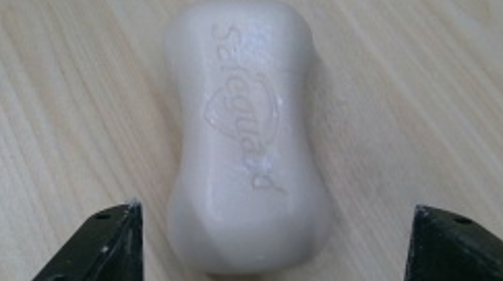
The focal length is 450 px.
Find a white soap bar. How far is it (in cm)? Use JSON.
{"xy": [251, 207], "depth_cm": 13.1}
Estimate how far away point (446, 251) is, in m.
0.084
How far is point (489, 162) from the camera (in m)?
0.171
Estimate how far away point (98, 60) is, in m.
0.171
